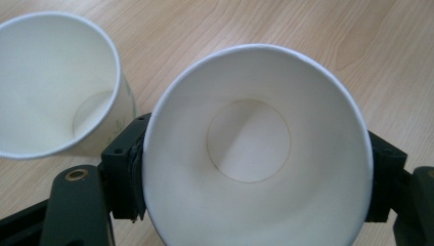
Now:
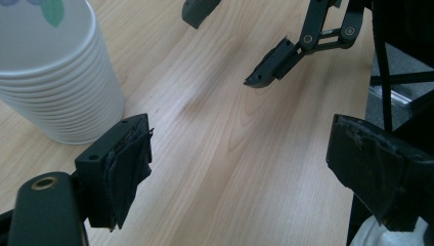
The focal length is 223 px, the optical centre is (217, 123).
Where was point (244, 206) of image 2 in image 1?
[406, 25]
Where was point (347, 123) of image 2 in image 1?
on the gripper
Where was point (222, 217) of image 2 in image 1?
[387, 29]
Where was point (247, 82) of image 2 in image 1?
moved
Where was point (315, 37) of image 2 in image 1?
moved
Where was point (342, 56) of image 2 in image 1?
out of view
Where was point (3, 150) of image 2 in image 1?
out of view
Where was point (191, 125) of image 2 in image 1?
out of view
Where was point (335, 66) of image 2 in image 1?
out of view
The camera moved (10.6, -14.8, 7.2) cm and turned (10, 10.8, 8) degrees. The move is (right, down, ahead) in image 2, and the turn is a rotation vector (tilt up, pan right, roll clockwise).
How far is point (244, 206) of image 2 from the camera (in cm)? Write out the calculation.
In image 1: (406, 25)
Lens distortion: small
Corrected for the turn = (406, 25) rotated by (-10, -10.8, -8) degrees = (325, 59)
Shift in y = 59 - 206 = -147 px
Pixels from centre = 59 - 123 = -64 px
Depth = (focal length × move down - pixels from centre × move ahead) / shift = (223 × (-14.8) - (-64) × 7.2) / (-147) = (-3300.4 - (-460.8)) / (-147) = -2839.6 / (-147) = 19.3 cm
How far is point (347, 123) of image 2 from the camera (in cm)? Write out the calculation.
In image 1: it moves with the camera, so can't triangulate
Depth by eye ≈ 8.7 cm
